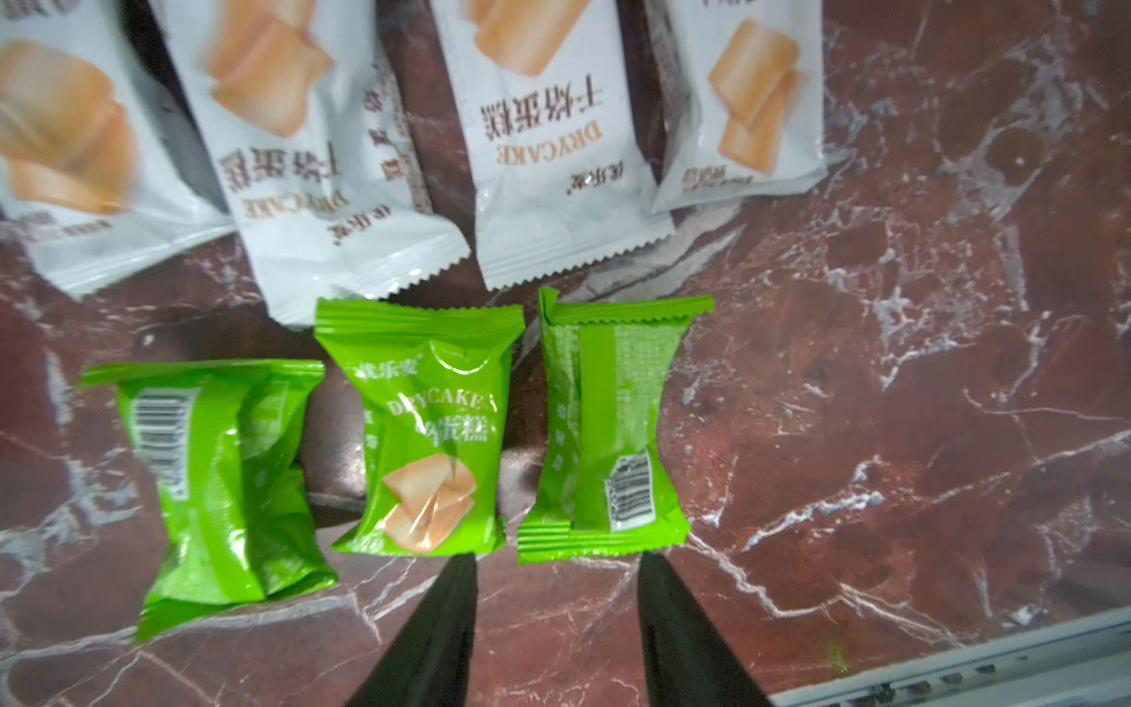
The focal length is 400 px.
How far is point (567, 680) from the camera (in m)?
0.161
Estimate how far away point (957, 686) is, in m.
0.207
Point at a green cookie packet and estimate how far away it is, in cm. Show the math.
Pixel: (607, 506)
Edges: (603, 556), (626, 303)
Span in the image = sqrt((626 - 603)^2 + (556 - 303)^2) = 254 px
Real span ≈ 7.3 cm
Depth = focal length * real span / span in the image = 400 * 7.3 / 254 = 11.5 cm
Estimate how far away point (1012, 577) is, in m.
0.171
